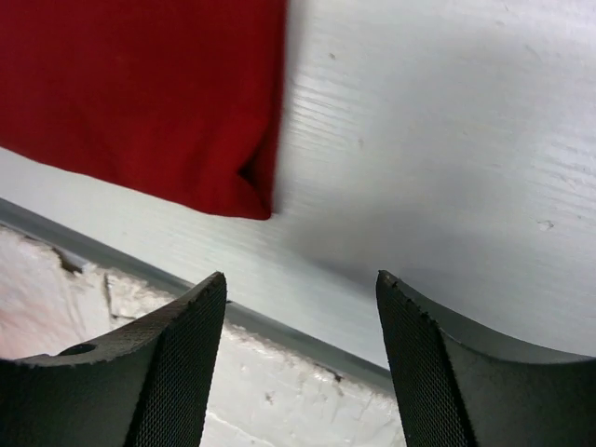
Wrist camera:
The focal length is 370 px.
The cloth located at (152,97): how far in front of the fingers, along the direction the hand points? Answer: Estimated 0.059 meters.
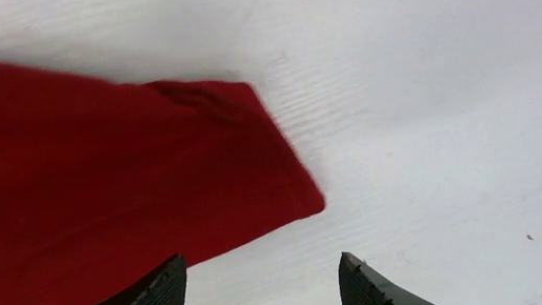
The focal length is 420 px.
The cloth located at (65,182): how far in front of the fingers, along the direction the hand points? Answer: Estimated 0.042 meters.
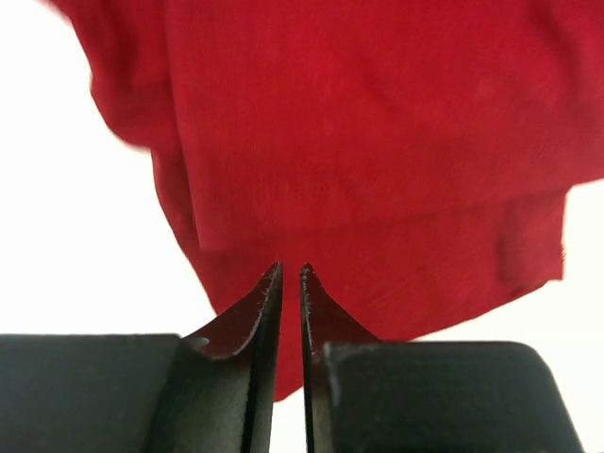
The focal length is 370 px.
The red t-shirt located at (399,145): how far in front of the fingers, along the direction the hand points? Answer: Estimated 0.060 meters.
